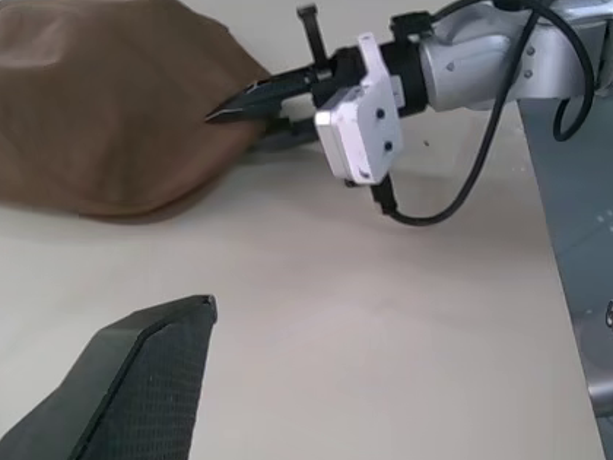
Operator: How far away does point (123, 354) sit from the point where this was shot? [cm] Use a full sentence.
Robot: In camera coordinates, point (123, 354) has a depth of 7.3 cm.
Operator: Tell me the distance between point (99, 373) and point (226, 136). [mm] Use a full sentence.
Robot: Point (99, 373) and point (226, 136) are 302 mm apart.
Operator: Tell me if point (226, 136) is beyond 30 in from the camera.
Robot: No
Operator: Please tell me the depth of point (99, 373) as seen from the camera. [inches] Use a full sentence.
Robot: Looking through the camera, point (99, 373) is about 2.8 in away.
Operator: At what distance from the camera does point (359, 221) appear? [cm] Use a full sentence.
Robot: Point (359, 221) has a depth from the camera of 36.8 cm.
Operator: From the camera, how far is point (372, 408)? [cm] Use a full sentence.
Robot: The range from the camera to point (372, 408) is 28.1 cm.
